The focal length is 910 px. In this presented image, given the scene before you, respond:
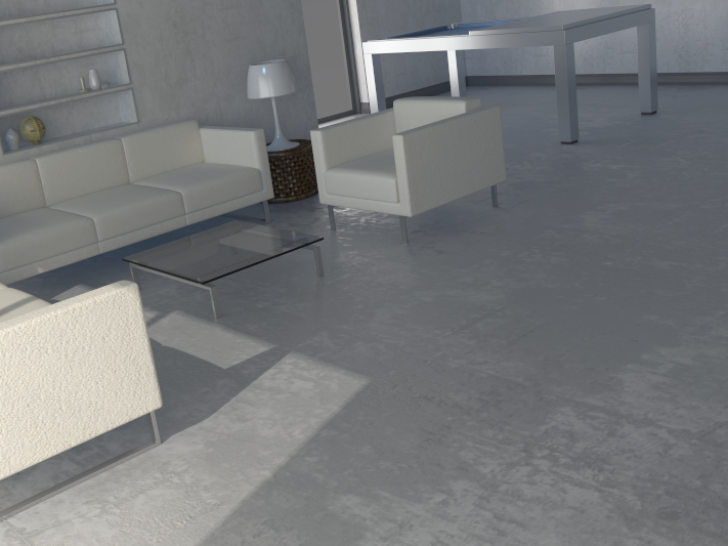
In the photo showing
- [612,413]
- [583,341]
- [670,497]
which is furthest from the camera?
[583,341]

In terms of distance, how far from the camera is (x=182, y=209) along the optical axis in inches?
205

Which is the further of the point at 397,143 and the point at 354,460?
the point at 397,143

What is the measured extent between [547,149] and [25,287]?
3.78 m

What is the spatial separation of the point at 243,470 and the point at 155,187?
2.87m

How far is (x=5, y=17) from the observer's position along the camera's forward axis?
535 cm

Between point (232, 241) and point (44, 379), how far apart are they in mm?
2076

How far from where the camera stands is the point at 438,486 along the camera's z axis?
8.63 feet

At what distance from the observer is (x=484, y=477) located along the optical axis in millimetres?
2644

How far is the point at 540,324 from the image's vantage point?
3.65m

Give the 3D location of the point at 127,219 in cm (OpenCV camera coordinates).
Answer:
(-131, -29, 495)

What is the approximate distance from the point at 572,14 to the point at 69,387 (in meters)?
5.67

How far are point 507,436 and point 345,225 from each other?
2.72 m

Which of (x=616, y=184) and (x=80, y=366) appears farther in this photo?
(x=616, y=184)

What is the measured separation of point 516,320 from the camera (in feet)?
12.2

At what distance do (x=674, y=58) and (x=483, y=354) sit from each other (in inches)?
239

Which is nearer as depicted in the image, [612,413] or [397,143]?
[612,413]

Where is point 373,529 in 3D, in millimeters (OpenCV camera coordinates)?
(23, 688, 2465)

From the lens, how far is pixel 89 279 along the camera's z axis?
5.01 metres

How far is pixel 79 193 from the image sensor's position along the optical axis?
17.6 ft

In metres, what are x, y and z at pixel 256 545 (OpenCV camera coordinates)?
(-0.29, 0.73, 2.45)

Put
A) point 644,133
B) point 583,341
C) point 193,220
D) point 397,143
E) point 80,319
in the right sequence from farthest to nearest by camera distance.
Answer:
point 644,133 > point 193,220 > point 397,143 > point 583,341 > point 80,319

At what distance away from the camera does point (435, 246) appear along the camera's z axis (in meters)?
4.79
